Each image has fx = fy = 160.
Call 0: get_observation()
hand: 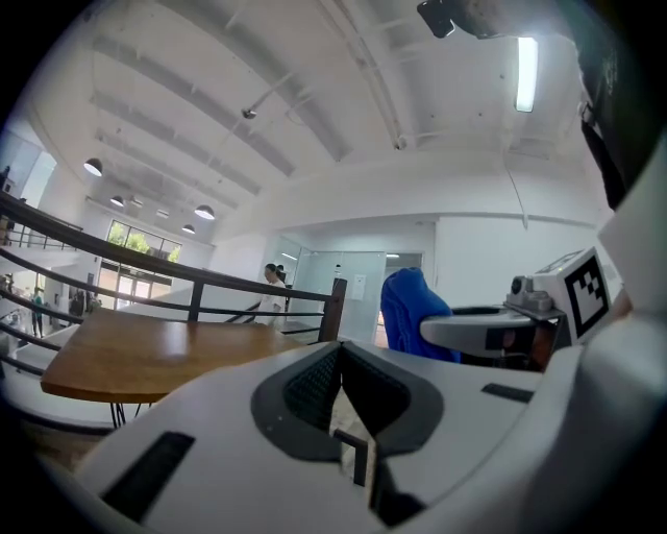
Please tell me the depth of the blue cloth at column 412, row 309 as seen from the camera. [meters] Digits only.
0.14

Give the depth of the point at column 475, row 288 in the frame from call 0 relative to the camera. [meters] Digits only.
1.27

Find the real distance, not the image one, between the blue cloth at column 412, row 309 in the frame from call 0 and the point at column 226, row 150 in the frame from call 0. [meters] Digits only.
4.24

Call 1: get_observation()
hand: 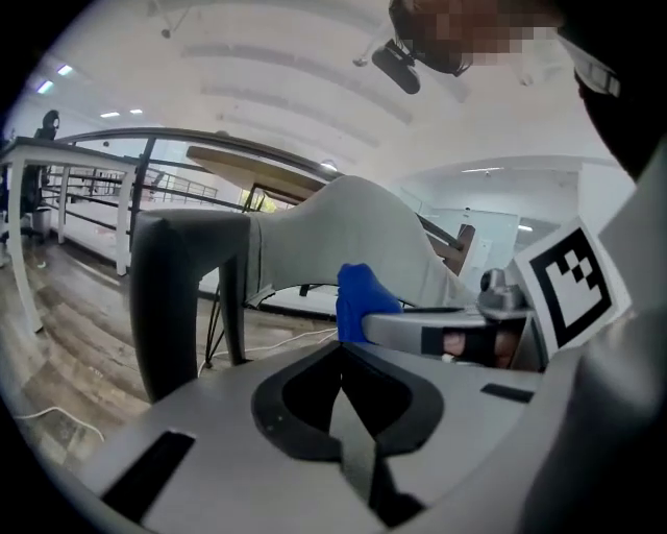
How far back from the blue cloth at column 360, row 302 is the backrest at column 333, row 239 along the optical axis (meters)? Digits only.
0.17

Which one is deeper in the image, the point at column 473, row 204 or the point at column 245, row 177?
point at column 473, row 204

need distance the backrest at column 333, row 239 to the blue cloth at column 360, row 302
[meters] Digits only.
0.19

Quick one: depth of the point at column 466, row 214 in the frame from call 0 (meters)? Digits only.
1.42

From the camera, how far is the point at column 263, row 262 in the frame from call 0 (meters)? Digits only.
3.50

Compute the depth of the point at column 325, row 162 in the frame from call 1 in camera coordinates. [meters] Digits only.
3.57

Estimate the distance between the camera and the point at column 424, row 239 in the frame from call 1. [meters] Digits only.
0.39

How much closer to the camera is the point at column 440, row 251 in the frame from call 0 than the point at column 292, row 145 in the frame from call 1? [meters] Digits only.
2.63

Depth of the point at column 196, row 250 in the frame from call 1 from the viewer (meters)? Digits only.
0.06

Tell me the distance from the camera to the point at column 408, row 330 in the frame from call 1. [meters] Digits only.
0.10

